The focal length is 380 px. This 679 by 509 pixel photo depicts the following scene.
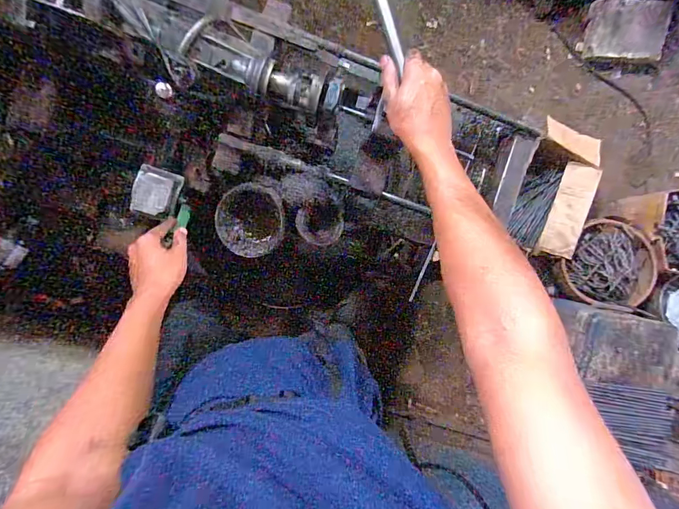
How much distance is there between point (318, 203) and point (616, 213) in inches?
51.68

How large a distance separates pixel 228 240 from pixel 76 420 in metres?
0.365

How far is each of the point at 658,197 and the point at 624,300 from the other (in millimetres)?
380

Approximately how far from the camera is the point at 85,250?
1.159m

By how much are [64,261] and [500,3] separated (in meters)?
1.613

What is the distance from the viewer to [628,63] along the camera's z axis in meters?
1.324

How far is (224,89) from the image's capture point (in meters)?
0.613

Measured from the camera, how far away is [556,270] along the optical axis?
130.1 cm

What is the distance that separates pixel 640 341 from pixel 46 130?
1548 millimetres

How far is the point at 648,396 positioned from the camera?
1.099m

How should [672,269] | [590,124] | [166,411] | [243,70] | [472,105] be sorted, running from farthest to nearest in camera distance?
1. [590,124]
2. [672,269]
3. [472,105]
4. [243,70]
5. [166,411]

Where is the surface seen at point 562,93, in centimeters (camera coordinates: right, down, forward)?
(85.2, -61.2, 137.9)

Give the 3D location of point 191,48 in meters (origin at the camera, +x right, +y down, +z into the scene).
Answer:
(-0.202, -0.287, 0.555)

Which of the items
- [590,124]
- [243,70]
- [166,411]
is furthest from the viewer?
[590,124]

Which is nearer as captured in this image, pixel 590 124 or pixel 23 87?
pixel 23 87

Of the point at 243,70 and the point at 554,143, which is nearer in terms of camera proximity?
the point at 243,70

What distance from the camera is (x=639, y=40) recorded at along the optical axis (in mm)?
1306

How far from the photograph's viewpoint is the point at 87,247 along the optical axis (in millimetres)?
1153

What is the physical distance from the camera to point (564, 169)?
1.268 meters

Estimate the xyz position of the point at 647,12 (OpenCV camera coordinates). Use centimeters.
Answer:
(113.1, -88.8, 129.8)

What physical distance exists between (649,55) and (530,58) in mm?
422

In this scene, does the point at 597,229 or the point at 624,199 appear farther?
the point at 624,199

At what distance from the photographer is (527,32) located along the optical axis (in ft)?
4.441
